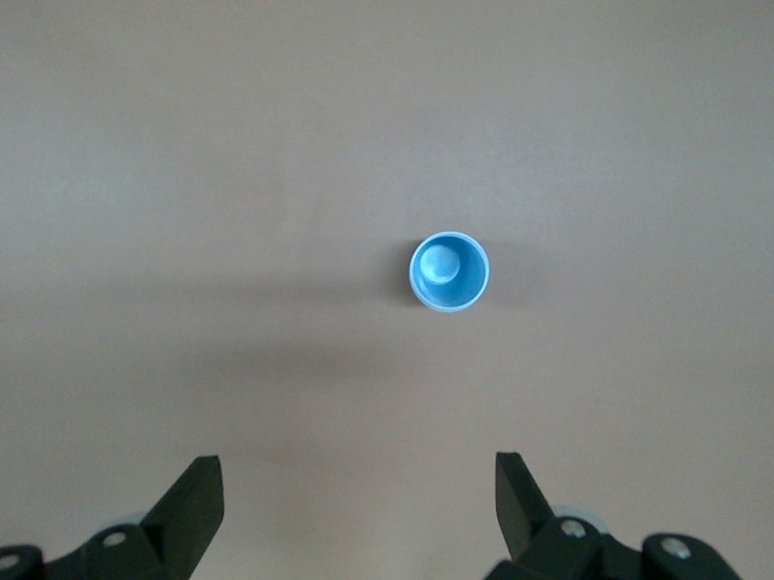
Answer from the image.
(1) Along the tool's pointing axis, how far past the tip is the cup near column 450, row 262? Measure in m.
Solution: 0.405 m
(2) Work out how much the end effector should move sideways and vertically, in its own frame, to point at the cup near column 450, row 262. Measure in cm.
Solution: 8.7 cm to the right, 4.8 cm up
